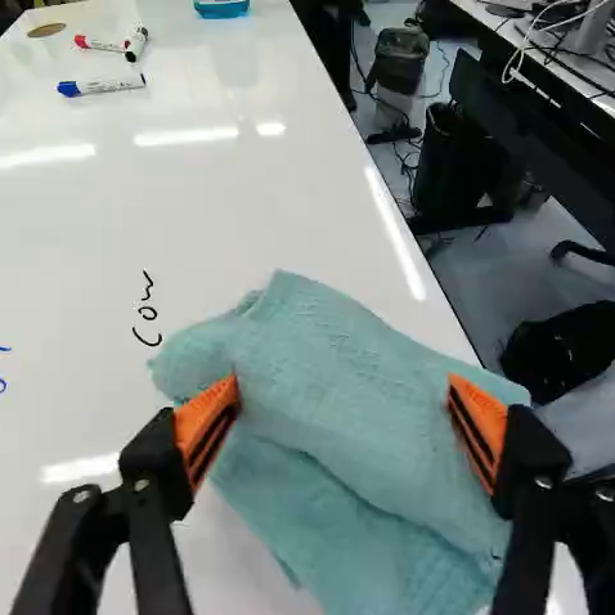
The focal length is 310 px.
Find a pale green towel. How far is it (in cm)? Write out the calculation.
Position in the image: (341, 373)
Endpoints: (278, 560), (398, 332)
Size in the image = √((398 - 278)² + (560 - 332)²) = 258 px
Actual size ≈ 14.9 cm
Depth = focal length · actual size / size in the image = 310 · 14.9 / 258 = 17.9 cm
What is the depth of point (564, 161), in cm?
55.9
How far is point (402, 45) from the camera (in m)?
1.59
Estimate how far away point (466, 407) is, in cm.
15.5
